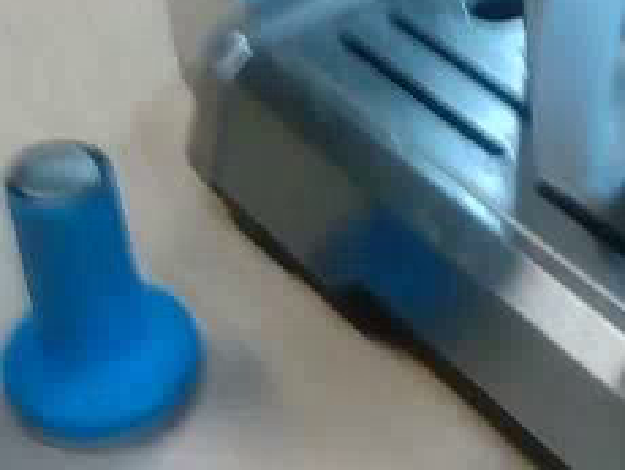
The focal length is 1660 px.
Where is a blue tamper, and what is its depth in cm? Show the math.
Position in the image: (99, 365)
Edges: (101, 156), (101, 438)
Apparent size = 438 - 156 = 282 px
True size ~ 6.9 cm
Distance from the camera = focal length * true size / apparent size = 1660 * 6.9 / 282 = 40.6 cm
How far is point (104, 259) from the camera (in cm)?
38.4
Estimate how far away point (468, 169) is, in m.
0.388
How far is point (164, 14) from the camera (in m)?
0.546
